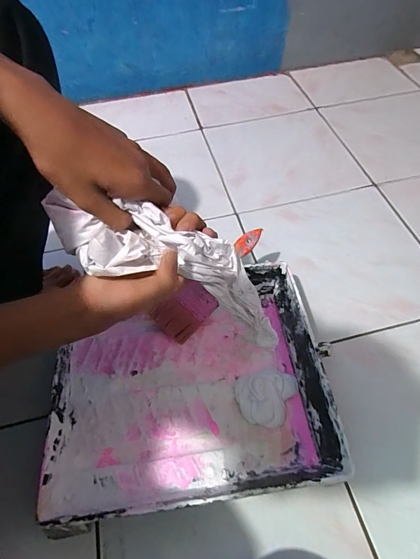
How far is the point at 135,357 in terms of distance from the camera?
46.9 centimetres

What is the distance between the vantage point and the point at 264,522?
39.0 cm

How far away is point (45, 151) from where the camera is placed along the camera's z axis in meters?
0.246

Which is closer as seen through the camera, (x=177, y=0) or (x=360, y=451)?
(x=360, y=451)

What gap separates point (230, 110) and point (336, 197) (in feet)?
1.279

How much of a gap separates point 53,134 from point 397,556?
1.782 ft

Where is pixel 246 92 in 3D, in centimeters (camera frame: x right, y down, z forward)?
(9.8, -50.7, 89.1)

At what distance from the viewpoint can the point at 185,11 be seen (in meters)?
0.774

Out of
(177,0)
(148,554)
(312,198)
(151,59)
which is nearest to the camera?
(148,554)

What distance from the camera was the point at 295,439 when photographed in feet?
1.420

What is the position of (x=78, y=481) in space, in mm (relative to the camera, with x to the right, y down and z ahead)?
(-154, 237, 385)

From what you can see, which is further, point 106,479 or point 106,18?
point 106,18

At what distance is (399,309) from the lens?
534 millimetres

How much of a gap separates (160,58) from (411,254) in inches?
29.77

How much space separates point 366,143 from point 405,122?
0.428ft

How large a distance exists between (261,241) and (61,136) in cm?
43.7

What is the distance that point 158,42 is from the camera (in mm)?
814

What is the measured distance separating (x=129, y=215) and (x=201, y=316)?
0.223m

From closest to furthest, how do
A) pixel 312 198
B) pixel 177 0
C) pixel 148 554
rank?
pixel 148 554
pixel 312 198
pixel 177 0

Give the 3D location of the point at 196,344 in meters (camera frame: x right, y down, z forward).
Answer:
(-0.020, 0.096, 0.484)

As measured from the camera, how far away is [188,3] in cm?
76.4

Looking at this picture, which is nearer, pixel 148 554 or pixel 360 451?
pixel 148 554

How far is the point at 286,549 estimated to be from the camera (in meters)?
0.376
